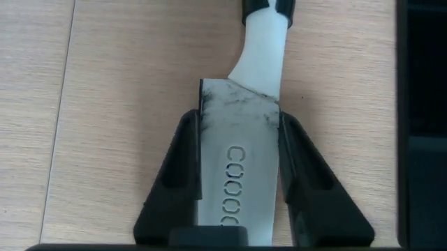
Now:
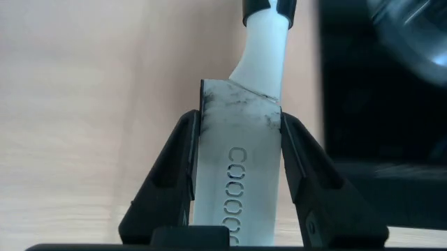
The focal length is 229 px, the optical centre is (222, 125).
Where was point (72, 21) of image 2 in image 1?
out of view
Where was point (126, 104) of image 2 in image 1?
[44, 31]
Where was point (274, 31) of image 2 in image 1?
moved
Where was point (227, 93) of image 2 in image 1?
moved
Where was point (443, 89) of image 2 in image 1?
out of view
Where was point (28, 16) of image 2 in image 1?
out of view
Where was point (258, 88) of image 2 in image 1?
moved
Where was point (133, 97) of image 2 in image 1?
[56, 18]
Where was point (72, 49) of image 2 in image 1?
out of view
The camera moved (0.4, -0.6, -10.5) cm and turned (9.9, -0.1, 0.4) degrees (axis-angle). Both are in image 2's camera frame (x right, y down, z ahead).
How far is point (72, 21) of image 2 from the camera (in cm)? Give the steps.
Match in image 1: out of view, so can't triangulate
Depth by eye ≈ 25.7 cm
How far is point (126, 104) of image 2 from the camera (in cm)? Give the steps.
Match in image 1: (44, 31)
Lens distortion: small
With the camera's turn undone = (44, 31) rotated by (-9.9, 0.1, -0.4) degrees = (53, 76)
Parallax in x = 53 − 126 = -73 px
Pixels from centre = 53 − 222 = -169 px
Depth = (focal length × move right − pixels from centre × move ahead) / parallax = (229 × 0.4 − (-169) × (-10.5)) / (-73) = (91.6 − 1774.5) / (-73) = -1682.9 / (-73) = 23.1 cm
